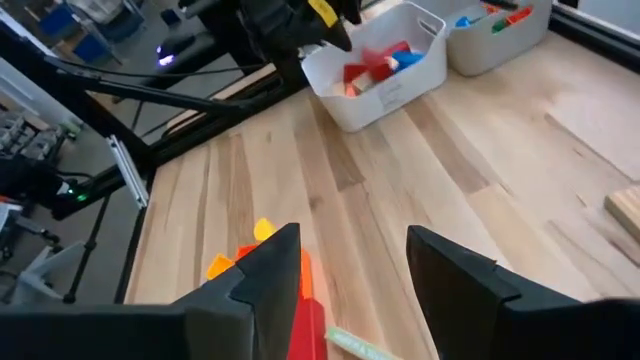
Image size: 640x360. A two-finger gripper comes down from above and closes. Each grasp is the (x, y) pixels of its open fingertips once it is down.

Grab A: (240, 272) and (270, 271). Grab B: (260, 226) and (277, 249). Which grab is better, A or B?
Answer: B

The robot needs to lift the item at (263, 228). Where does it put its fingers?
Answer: [[262, 253], [273, 220]]

